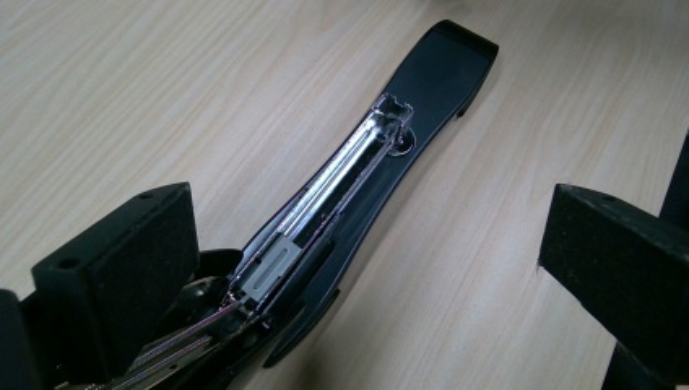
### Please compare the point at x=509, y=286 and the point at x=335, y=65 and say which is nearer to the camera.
The point at x=509, y=286

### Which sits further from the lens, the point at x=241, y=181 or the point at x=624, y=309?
The point at x=241, y=181

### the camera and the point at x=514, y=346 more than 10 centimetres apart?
Yep

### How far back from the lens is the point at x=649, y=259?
About 6.4 centimetres

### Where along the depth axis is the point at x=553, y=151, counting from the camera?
About 21.6 centimetres

